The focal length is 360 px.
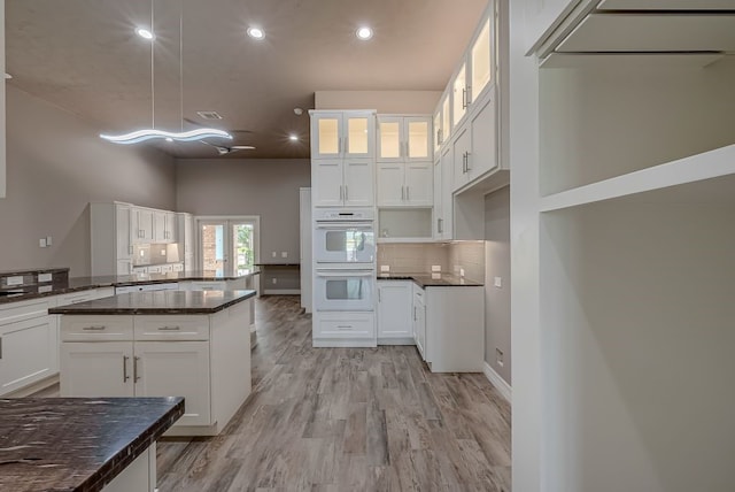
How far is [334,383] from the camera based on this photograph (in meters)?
3.42

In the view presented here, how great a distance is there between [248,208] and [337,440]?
25.0 ft

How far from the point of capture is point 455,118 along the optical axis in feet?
11.4

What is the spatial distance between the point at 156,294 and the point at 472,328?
9.74 feet

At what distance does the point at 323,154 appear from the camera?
459 cm

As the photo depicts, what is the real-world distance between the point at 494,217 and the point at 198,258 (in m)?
8.00

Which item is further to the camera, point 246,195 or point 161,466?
point 246,195

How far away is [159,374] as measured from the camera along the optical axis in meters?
2.35

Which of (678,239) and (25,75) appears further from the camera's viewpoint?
(25,75)

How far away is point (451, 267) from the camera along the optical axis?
16.3 ft

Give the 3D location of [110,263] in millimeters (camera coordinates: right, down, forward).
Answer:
(-4383, 304, 6074)

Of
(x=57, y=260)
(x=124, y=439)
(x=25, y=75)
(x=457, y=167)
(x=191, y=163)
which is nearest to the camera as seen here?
(x=124, y=439)

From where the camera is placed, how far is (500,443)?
7.73ft

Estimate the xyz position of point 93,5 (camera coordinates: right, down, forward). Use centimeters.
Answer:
(-249, -219, 323)

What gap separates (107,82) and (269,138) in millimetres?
3049

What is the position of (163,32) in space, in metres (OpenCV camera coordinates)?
(-2.09, -2.19, 3.65)

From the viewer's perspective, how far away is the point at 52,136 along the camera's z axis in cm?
538

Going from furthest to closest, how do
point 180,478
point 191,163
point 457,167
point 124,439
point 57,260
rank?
point 191,163, point 57,260, point 457,167, point 180,478, point 124,439

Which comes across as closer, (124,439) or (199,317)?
(124,439)

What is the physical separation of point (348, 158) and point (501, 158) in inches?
101

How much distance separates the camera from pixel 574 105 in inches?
31.2

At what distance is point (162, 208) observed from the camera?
841 centimetres

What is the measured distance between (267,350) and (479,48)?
4014 millimetres
